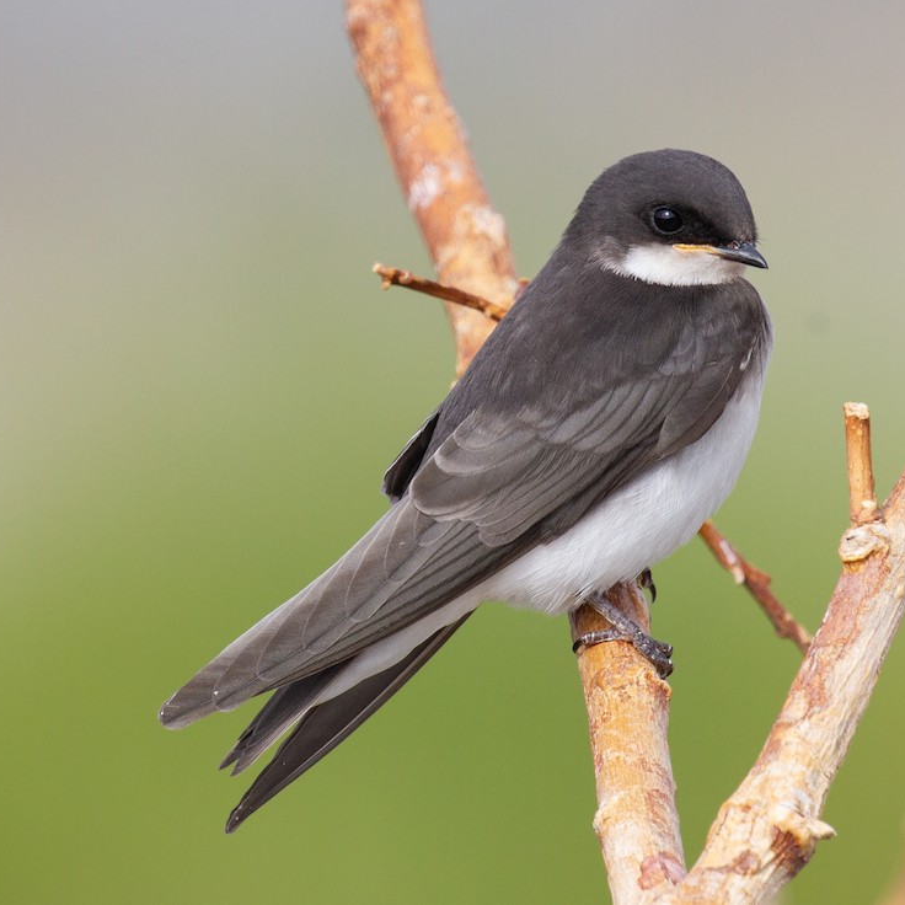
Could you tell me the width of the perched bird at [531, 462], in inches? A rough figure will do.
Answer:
Approximately 2in.
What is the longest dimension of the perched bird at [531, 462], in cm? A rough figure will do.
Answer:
Around 12cm, longest side.
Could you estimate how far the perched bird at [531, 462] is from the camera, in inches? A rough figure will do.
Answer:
The depth is 14in.
